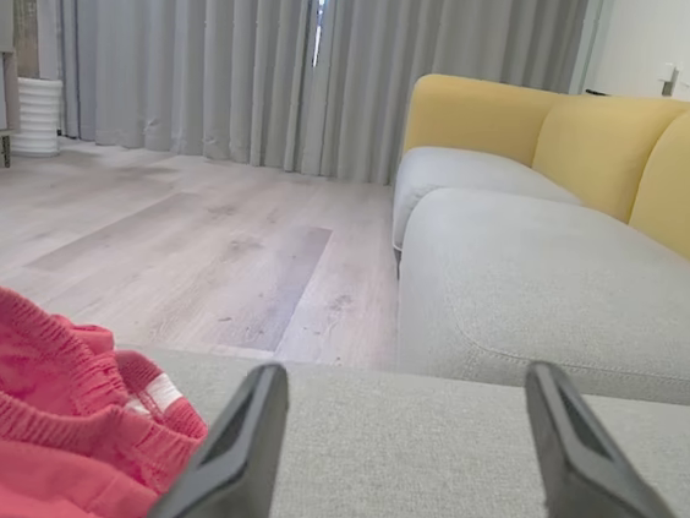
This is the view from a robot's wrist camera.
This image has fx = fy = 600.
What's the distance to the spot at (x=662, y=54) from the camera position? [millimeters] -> about 2331 mm
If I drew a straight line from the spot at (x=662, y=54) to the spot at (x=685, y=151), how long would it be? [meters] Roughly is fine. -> about 1.17 m
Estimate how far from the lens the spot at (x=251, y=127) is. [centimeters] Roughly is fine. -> about 380 cm
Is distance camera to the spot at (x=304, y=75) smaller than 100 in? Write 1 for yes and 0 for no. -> 0
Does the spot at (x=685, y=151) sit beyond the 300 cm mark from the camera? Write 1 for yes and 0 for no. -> 0
